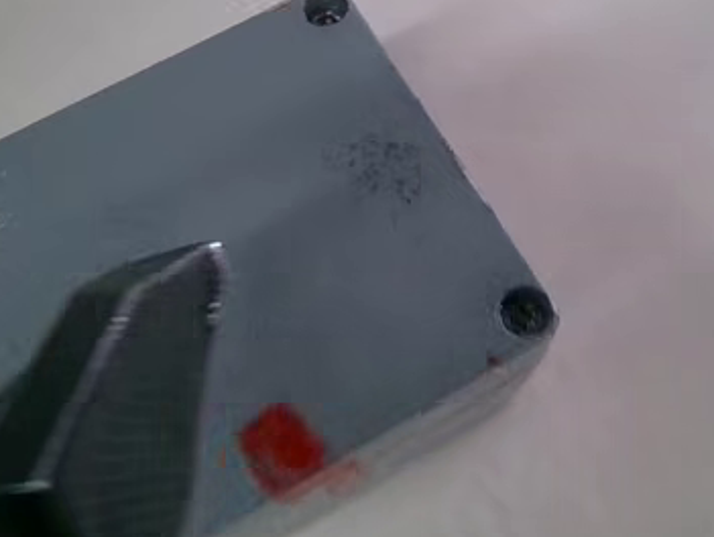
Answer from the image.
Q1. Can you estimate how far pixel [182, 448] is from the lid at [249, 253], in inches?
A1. 1.5 inches

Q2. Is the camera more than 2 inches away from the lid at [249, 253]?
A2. yes

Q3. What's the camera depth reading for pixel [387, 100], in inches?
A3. Approximately 5.1 inches.

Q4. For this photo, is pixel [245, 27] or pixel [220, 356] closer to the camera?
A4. That would be pixel [220, 356].

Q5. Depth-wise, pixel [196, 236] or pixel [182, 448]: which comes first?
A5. Pixel [182, 448] is nearer.

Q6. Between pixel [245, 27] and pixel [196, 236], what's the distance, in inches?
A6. The distance is about 1.6 inches.

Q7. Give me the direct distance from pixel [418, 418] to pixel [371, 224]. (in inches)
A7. It comes to 1.2 inches.

